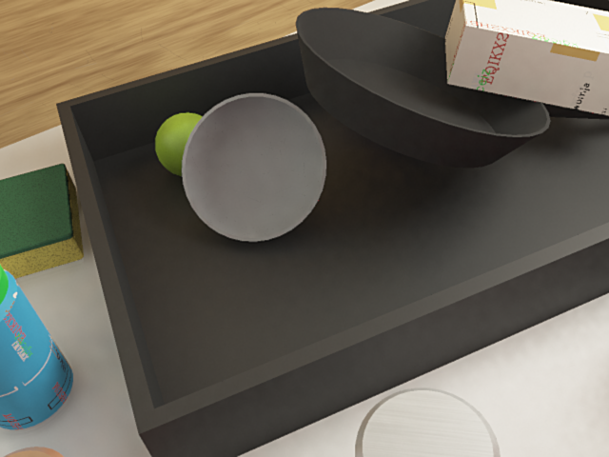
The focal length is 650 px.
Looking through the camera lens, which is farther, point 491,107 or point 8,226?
point 491,107

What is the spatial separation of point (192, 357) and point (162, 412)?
4.49 inches

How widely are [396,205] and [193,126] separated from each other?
21.1 centimetres

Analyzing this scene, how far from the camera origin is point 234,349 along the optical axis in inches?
20.19

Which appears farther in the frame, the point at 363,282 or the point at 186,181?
the point at 186,181

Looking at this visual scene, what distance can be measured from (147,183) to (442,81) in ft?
1.063

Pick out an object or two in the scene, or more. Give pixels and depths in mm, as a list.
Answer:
- box (543,53): 564 mm
- bowl (254,167): 622 mm
- sponge (35,221): 597 mm

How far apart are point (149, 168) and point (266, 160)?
0.145m

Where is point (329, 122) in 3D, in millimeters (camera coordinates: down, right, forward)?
(-117, 28, 714)

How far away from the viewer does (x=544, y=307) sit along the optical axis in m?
0.491

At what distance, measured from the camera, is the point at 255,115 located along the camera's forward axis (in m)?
0.612

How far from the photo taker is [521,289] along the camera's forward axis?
460mm

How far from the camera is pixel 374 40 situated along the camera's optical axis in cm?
66.0

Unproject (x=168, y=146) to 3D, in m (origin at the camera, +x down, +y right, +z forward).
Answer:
(-0.080, -0.131, 0.627)

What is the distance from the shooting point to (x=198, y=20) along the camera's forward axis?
829mm

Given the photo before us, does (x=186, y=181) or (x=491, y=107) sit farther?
(x=491, y=107)

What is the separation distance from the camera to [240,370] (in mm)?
499

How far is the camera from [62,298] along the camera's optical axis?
573 mm
